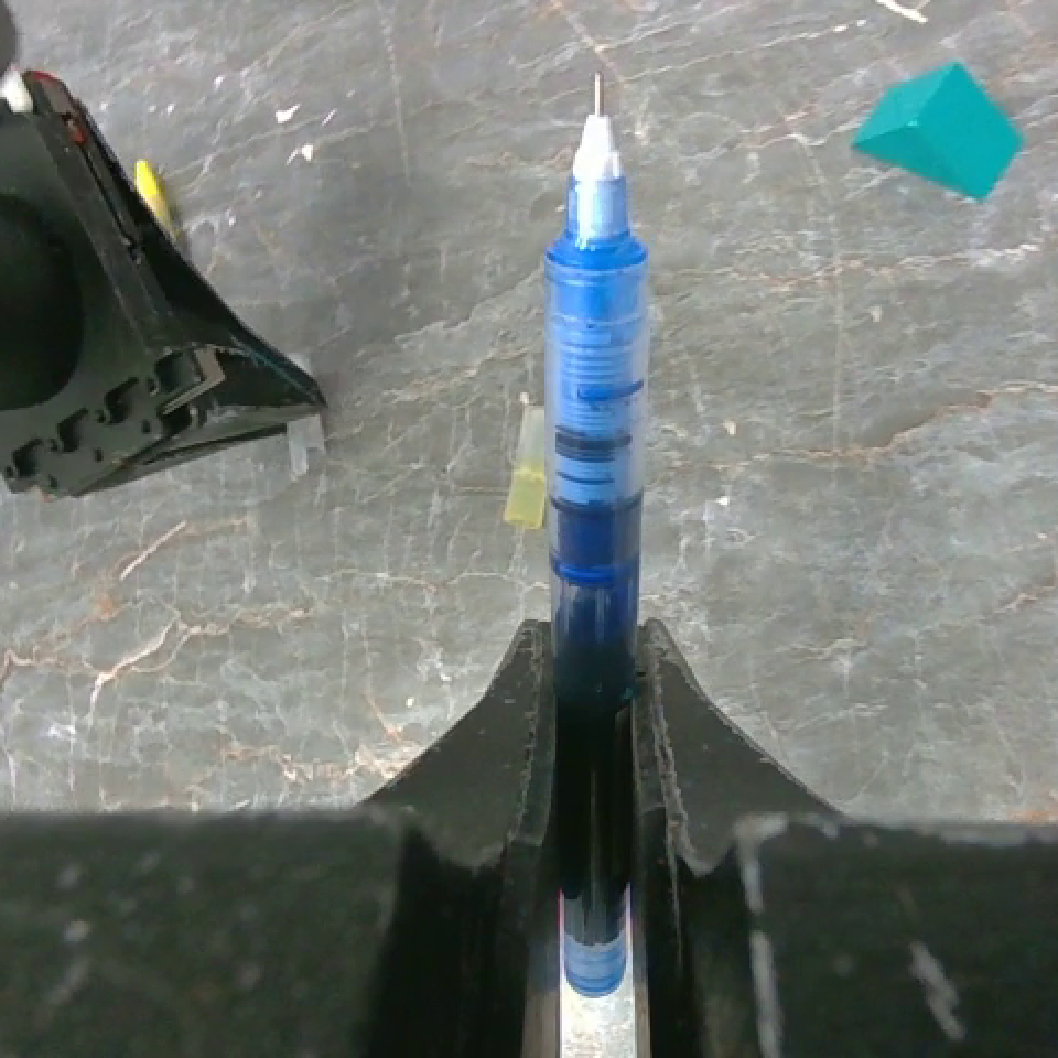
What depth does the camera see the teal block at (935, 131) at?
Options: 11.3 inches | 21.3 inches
11.3 inches

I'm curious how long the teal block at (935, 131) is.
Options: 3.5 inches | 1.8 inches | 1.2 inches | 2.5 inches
1.8 inches

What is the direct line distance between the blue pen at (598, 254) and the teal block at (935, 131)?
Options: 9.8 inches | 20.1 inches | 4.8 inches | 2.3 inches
9.8 inches

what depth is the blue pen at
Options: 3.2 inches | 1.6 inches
3.2 inches

